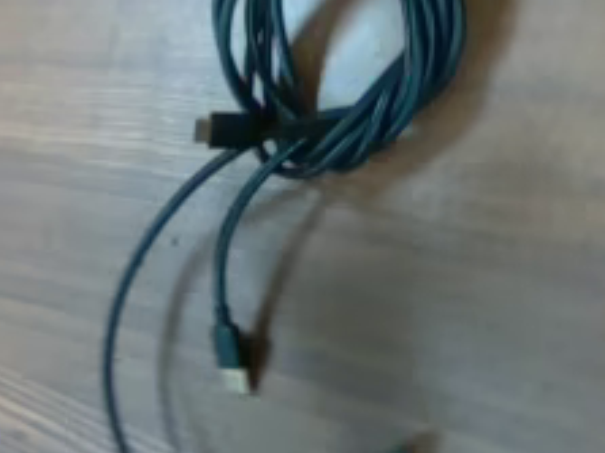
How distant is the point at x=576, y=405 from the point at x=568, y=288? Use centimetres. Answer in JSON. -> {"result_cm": 4.2}
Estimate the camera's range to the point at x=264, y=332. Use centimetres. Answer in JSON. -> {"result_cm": 40.6}
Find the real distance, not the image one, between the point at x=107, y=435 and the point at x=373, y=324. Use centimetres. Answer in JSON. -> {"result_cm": 16.2}
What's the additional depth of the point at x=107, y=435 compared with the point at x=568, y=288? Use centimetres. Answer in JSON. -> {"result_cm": 13.5}
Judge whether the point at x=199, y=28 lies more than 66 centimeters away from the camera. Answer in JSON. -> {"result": false}
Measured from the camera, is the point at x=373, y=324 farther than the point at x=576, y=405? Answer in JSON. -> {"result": true}
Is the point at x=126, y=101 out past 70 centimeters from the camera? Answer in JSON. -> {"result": false}
